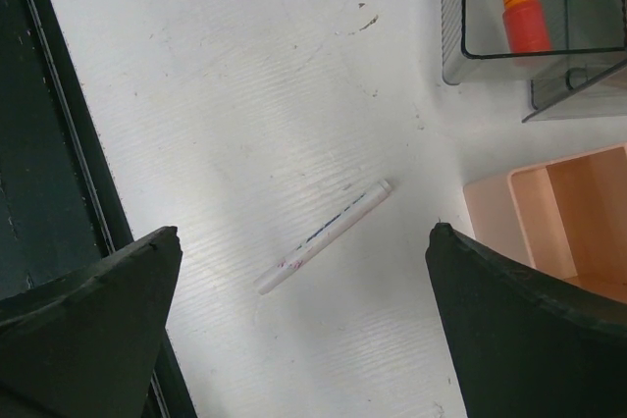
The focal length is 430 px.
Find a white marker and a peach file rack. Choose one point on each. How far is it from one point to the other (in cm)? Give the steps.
White marker: at (279, 273), depth ≈ 31.2 cm
Peach file rack: at (564, 212), depth ≈ 29.2 cm
Offset in the image plane ≈ 20.5 cm
Depth offset = 31.2 − 29.2 = 2.0 cm
Straight-line distance = √(offset in the image plane² + depth offset²) = √(20.5² + 2.0²) = 20.6 cm
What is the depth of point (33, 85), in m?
0.347
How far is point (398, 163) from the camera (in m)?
0.315
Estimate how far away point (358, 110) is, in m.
0.321
